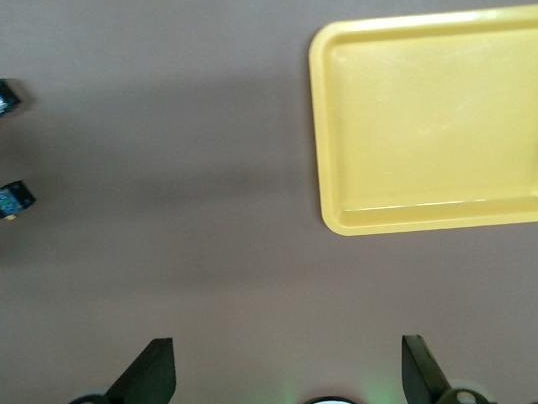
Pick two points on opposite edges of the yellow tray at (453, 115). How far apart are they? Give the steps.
Real size ≈ 26.3 cm
Edge pixels: (456, 13), (474, 225)
Size in the image = √((474 - 456)² + (225 - 13)²) = 213 px
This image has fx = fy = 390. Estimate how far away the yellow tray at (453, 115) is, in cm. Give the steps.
Distance from the camera = focal length × real size / size in the image = 390 × 26.3 / 213 = 48.2 cm
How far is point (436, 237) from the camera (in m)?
0.55
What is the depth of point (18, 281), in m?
0.58
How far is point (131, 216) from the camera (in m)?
0.54
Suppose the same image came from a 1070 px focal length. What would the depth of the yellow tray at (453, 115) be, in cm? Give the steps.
Distance from the camera = focal length × real size / size in the image = 1070 × 26.3 / 213 = 132.1 cm
